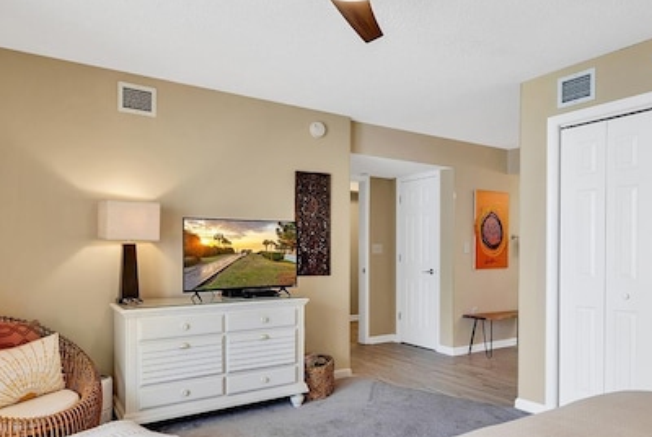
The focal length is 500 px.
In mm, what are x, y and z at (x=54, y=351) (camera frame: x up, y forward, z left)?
(-764, 2767, 1549)

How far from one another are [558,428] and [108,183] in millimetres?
3164

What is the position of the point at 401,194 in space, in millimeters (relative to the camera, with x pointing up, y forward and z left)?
(286, 6516, -990)

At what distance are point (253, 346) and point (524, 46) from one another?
8.79 feet

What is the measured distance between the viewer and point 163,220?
147 inches

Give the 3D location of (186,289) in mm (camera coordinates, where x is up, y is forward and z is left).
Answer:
(-526, 3572, 1015)

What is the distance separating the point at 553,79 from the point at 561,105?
0.71 ft

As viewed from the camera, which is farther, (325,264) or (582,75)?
(325,264)

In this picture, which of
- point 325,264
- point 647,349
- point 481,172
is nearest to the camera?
point 647,349

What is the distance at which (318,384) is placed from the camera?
3.83 m

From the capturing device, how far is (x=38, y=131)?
328 cm

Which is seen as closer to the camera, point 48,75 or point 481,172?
point 48,75

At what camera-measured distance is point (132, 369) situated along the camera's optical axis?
3066mm

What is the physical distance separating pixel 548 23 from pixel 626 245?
57.2 inches

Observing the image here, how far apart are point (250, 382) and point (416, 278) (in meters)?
3.23

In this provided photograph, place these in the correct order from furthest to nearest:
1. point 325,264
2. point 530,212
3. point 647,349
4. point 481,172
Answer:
point 481,172 → point 325,264 → point 530,212 → point 647,349

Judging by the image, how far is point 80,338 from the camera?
3314mm

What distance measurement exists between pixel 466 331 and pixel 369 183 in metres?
2.18

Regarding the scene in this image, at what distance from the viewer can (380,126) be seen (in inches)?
201

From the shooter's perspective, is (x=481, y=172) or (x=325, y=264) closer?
(x=325, y=264)

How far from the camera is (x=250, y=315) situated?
11.6ft

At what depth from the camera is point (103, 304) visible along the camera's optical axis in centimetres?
343

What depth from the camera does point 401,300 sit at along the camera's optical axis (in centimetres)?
644
